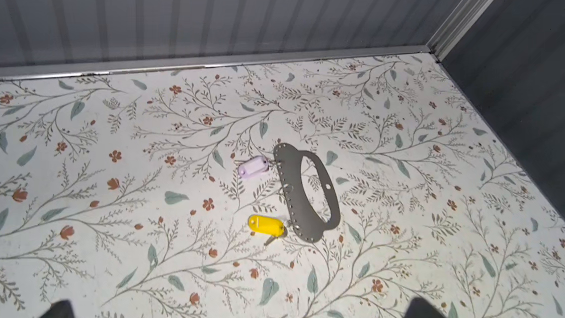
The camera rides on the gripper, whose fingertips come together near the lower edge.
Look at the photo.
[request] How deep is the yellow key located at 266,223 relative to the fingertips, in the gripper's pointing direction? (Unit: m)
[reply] 0.291 m
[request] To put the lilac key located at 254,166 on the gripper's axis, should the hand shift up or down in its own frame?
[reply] down
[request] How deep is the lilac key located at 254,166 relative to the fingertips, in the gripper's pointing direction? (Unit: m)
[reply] 0.355 m
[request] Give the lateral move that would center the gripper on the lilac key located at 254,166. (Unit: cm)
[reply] right 2.4 cm
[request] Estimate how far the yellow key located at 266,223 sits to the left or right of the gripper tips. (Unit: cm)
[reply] right 3.8 cm
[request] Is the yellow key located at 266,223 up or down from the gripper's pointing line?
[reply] down
